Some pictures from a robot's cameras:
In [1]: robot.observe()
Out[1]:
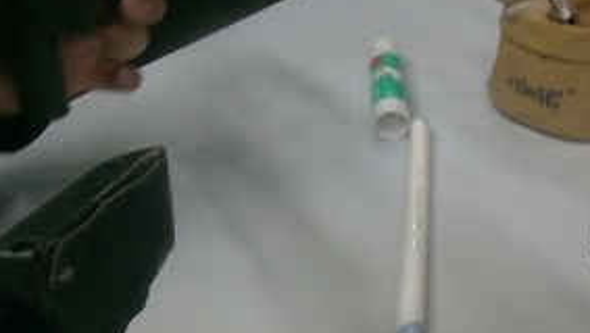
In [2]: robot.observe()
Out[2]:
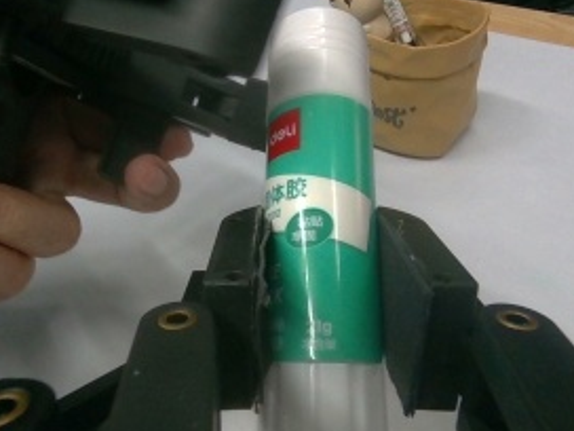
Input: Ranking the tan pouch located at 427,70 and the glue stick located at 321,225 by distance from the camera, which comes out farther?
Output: tan pouch
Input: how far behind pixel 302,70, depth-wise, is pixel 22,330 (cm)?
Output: 14.9
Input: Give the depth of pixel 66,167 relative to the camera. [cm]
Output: 16.9
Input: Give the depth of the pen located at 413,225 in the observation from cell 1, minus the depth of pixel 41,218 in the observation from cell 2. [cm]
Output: 8.4
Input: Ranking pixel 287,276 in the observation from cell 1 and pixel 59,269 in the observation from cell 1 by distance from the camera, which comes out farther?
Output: pixel 287,276 in the observation from cell 1
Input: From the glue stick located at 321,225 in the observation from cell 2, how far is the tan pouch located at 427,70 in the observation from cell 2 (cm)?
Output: 19.9
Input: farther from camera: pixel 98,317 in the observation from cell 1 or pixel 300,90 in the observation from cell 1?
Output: pixel 300,90 in the observation from cell 1
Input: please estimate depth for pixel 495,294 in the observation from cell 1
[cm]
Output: 20.4
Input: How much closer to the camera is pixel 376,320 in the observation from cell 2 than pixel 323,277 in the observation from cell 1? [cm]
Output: 15.8
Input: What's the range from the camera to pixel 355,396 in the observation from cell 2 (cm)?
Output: 7.3
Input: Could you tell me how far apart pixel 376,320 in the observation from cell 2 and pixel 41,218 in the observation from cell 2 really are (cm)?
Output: 11.9
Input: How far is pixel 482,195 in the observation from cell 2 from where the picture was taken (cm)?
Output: 26.5
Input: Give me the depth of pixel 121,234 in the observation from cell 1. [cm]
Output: 7.5
